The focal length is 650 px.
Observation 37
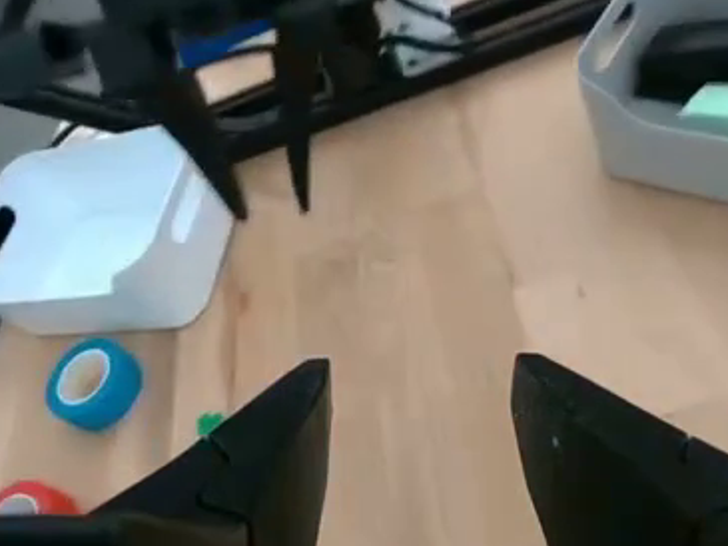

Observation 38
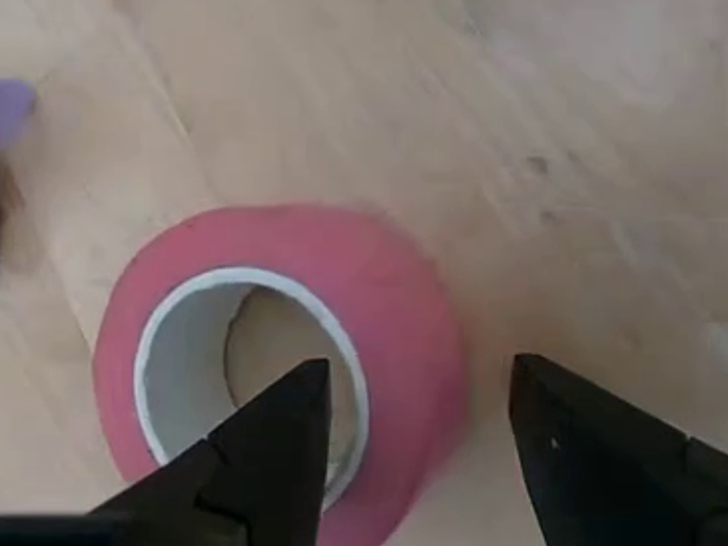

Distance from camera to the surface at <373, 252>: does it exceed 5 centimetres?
Yes.
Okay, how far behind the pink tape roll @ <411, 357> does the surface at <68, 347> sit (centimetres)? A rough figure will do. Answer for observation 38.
Around 5 centimetres.
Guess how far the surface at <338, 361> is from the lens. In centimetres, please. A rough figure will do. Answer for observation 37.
Around 41 centimetres.
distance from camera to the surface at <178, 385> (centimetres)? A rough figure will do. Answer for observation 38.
Around 12 centimetres.
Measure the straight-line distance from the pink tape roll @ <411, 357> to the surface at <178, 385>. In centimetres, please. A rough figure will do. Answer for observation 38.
Around 5 centimetres.
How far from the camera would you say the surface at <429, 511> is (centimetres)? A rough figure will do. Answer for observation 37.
Around 33 centimetres.
